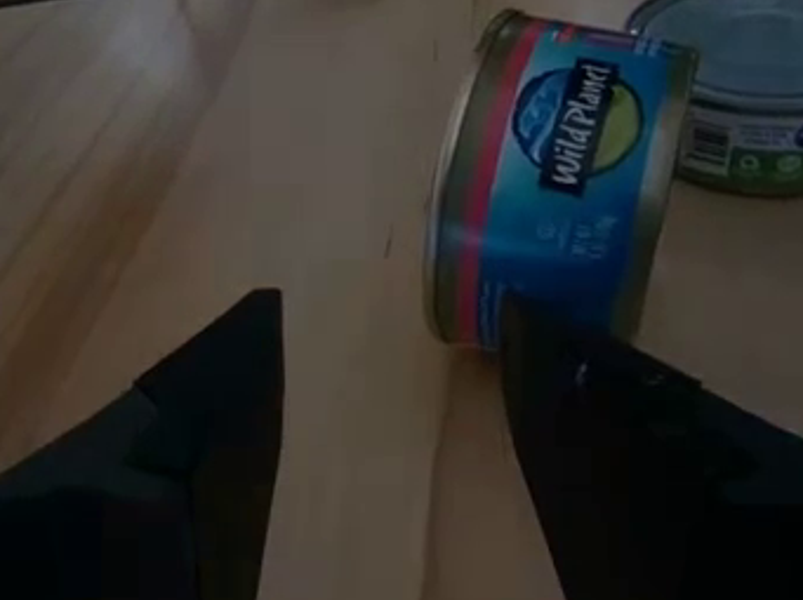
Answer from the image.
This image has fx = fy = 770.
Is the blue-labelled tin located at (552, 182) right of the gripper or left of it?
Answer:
Right
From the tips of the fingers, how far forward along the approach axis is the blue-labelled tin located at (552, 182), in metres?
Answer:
0.048 metres
